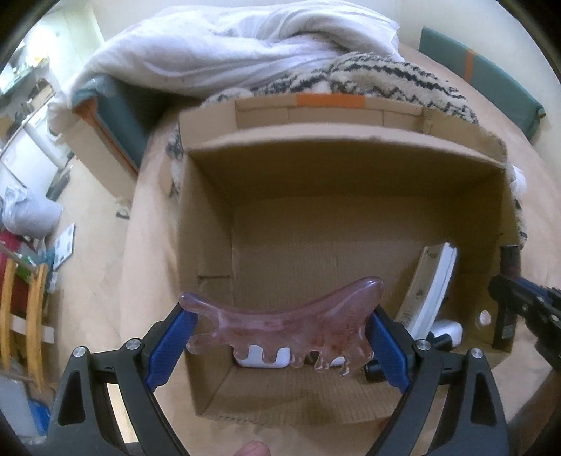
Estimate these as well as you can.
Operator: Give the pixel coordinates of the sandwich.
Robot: Not in frame.
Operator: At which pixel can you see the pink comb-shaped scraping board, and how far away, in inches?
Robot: (281, 326), 3.7 inches
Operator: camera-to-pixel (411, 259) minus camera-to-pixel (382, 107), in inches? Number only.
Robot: -1.7
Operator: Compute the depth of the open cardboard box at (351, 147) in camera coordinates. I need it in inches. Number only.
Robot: 5.1
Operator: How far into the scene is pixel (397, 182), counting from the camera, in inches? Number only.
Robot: 7.1
